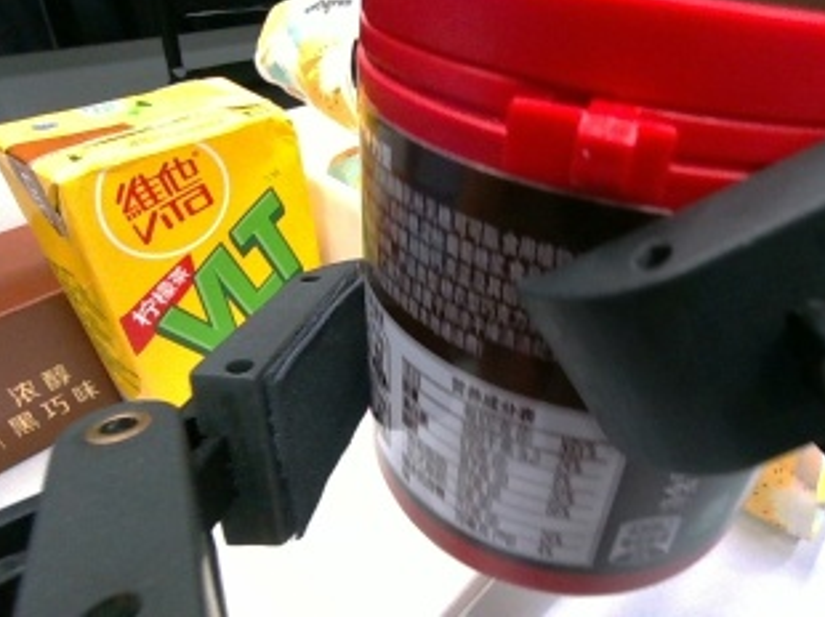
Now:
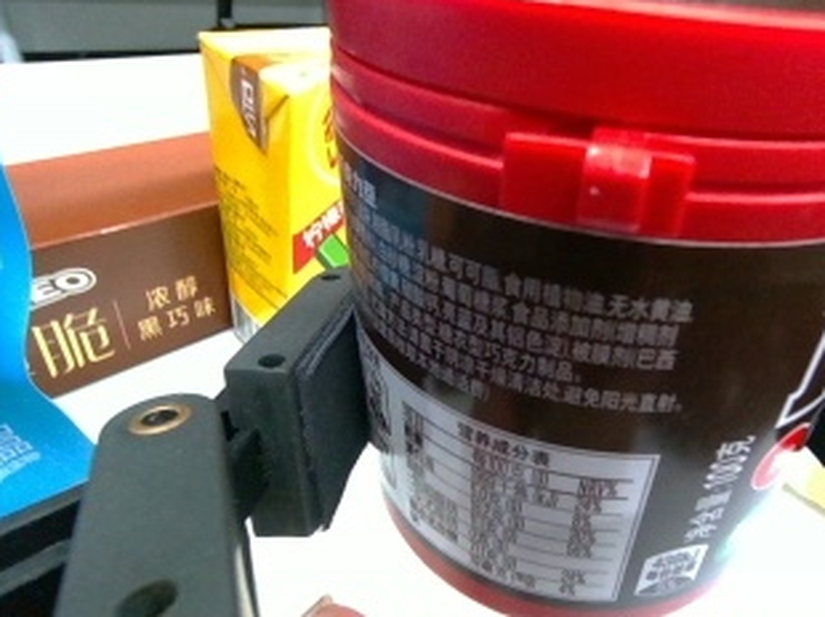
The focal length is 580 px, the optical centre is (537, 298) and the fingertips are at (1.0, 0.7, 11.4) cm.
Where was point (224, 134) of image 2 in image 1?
[38, 225]
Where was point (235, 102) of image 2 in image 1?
[28, 194]
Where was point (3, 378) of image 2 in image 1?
out of view
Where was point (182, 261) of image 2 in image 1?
[46, 351]
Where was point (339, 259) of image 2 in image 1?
[189, 329]
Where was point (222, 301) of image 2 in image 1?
[104, 381]
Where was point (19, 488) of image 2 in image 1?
out of view
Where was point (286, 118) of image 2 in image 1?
[65, 205]
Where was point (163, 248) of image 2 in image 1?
[23, 341]
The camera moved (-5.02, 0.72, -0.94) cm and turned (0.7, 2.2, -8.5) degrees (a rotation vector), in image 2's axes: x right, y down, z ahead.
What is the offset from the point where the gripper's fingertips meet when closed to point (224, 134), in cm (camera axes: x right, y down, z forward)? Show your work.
Same point in image 1: (38, 225)
Lens distortion: small
Without the rotation = (38, 225) rotated by (-0.7, -2.2, 8.5) degrees = (16, 153)
Parallax in x = 16 - 224 = -208 px
Pixels from centre = 16 - 537 = -521 px
Depth = (focal length · move right - pixels from centre · move ahead) / parallax = (580 · (-5.02) - (-521) · (-0.94)) / (-208) = (-2911.6 - 489.74) / (-208) = -3401.34 / (-208) = 16.4 cm
Right of the camera = (x - centre x) · depth / focal length = (224 - 537) · 16.4 / 580 = -8.9 cm
Down from the camera = (y - centre y) · depth / focal length = (134 - 298) · 16.4 / 580 = -4.6 cm
From the fingertips = (right, down, depth) - fingertips = (-8.9, -4.6, 16.4) - (1.0, 0.7, 11.4) = (-9.9, -5.3, 5.0) cm
Is that point where the fingertips would close? no
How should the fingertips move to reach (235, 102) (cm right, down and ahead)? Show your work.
Same point in image 1: (28, 194)
Lens distortion: small
Without the rotation = (28, 194) rotated by (-0.7, -2.2, 8.5) degrees = (10, 120)
Parallax in x = 10 - 235 = -225 px
Pixels from centre = 10 - 537 = -527 px
Depth = (focal length · move right - pixels from centre · move ahead) / parallax = (580 · (-5.02) - (-527) · (-0.94)) / (-225) = (-2911.6 - 495.38) / (-225) = -3406.98 / (-225) = 15.1 cm
Right of the camera = (x - centre x) · depth / focal length = (235 - 537) · 15.1 / 580 = -7.9 cm
Down from the camera = (y - centre y) · depth / focal length = (102 - 298) · 15.1 / 580 = -5.1 cm
From the fingertips = (right, down, depth) - fingertips = (-7.9, -5.1, 15.1) - (1.0, 0.7, 11.4) = (-8.9, -5.8, 3.7) cm
Is that point where the fingertips would close? no
